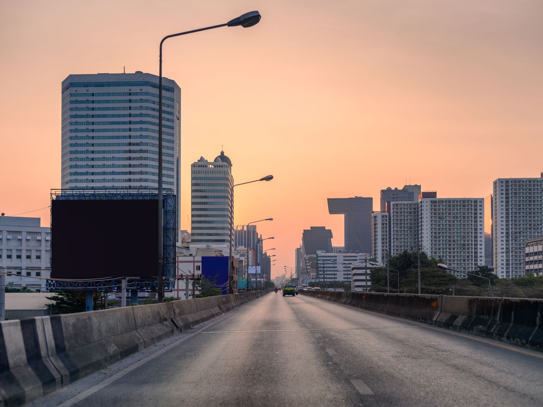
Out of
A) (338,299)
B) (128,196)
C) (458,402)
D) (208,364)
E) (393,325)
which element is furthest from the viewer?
(128,196)

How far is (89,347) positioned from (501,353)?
726cm

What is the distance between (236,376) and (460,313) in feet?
29.7

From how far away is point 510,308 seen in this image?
12.1 meters

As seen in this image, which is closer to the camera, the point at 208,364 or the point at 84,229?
the point at 208,364

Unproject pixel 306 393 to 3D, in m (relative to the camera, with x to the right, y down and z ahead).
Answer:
(0.45, 2.39, 7.07)

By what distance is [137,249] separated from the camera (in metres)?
46.2

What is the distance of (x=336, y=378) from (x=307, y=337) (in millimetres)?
6619

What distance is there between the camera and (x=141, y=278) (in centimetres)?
5298

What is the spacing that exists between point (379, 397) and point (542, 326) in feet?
18.0

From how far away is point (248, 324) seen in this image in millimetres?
20364

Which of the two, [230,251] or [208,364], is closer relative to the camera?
[208,364]

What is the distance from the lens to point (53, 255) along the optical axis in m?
46.4

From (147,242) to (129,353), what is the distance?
36.1 meters

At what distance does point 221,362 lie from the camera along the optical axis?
10.0m

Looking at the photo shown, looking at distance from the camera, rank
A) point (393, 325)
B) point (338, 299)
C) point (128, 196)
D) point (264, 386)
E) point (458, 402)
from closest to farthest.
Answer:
point (458, 402) → point (264, 386) → point (393, 325) → point (338, 299) → point (128, 196)

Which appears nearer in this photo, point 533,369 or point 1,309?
point 533,369

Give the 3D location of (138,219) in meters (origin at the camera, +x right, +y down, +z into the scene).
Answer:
(-10.91, 1.31, 46.32)

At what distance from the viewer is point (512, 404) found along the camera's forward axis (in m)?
6.17

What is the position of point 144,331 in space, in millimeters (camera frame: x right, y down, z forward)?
(-2904, 2929, 12881)

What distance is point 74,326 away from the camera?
8.71 m

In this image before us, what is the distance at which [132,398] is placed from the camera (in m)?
6.99

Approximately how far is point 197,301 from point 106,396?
15.4 metres
